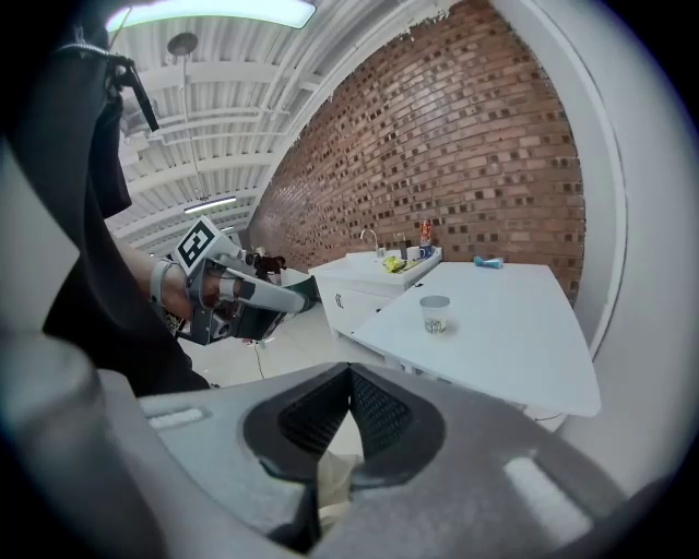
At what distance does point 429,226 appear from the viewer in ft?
3.036

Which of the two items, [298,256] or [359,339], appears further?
[298,256]

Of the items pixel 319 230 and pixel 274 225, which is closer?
pixel 319 230

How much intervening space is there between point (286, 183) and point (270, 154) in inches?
38.36

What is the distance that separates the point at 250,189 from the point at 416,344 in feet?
16.423

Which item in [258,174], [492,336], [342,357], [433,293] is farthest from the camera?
[258,174]

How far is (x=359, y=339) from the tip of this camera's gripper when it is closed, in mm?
369

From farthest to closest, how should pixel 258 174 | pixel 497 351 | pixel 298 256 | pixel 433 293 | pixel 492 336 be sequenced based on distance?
pixel 258 174
pixel 298 256
pixel 433 293
pixel 492 336
pixel 497 351

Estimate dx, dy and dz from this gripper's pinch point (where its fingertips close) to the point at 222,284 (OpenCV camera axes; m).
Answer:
(-0.147, -0.049, 0.063)

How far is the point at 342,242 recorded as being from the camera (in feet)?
5.819

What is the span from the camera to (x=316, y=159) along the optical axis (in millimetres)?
1598

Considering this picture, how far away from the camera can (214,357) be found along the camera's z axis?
1.679 meters

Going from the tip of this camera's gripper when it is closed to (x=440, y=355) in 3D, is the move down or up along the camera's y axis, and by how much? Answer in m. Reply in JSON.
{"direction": "down", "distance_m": 0.112}

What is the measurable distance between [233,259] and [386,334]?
1.311 ft

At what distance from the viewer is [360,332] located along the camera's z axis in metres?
0.481

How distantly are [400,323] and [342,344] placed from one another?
124.3cm

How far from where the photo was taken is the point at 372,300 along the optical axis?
100.1 centimetres

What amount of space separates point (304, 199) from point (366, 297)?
1739mm

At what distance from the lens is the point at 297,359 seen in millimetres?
1489

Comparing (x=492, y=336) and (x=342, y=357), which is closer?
(x=492, y=336)

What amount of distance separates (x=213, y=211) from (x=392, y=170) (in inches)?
209.54

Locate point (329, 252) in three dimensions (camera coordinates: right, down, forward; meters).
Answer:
(-0.273, -0.349, 2.035)

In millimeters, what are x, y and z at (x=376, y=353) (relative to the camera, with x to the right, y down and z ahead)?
(219, 634, 1368)

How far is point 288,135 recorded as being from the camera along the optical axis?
1755mm

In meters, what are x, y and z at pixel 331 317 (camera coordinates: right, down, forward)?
(-0.188, 0.349, 1.551)

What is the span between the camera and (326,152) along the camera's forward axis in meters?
1.450

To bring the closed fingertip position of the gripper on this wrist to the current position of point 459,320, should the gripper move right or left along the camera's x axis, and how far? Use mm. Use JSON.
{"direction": "right", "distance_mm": 309}
